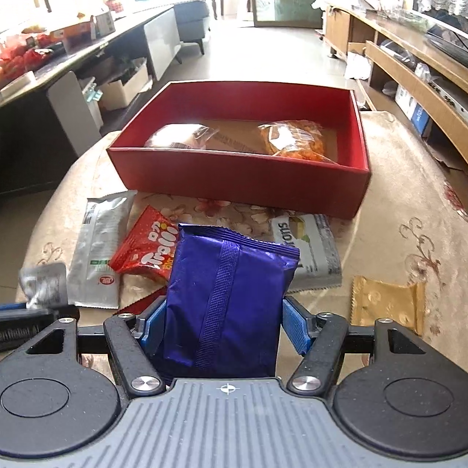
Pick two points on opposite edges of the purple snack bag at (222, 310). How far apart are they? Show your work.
Physical size ~ 5.5 cm
Opposite edges: (166, 298), (280, 323)
Size in the image = sqrt((280 - 166)**2 + (323 - 298)**2) = 117 px
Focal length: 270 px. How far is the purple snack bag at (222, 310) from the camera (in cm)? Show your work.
Distance from the camera = focal length * physical size / size in the image = 270 * 5.5 / 117 = 12.7 cm
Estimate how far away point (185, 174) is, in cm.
27.6
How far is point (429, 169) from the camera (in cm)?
29.6
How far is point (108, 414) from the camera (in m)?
0.043
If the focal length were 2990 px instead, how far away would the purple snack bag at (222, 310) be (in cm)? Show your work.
Distance from the camera = focal length * physical size / size in the image = 2990 * 5.5 / 117 = 140.6 cm
